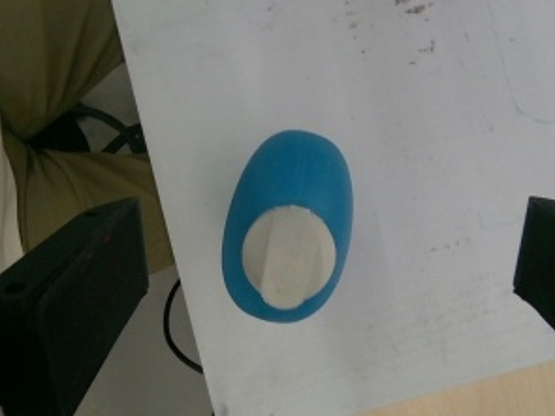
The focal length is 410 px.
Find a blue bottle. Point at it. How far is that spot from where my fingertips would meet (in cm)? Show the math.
Where the fingertips would meet: pixel (325, 213), depth ≈ 11.2 cm
Blue bottle: pixel (288, 238), depth ≈ 13.8 cm
Forward = object depth - fingertip depth = 13.8 - 11.2 = 2.6 cm
Right of the fingertips ≈ -1.0 cm
Down from the fingertips ≈ 1.0 cm
Distance = sqrt(forward^2 + right^2 + down^2) = sqrt(2.6^2 + (-1.0)^2 + 1.0^2) = 3.0 cm
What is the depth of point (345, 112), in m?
0.334
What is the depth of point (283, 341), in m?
0.337
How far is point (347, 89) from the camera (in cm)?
33.4
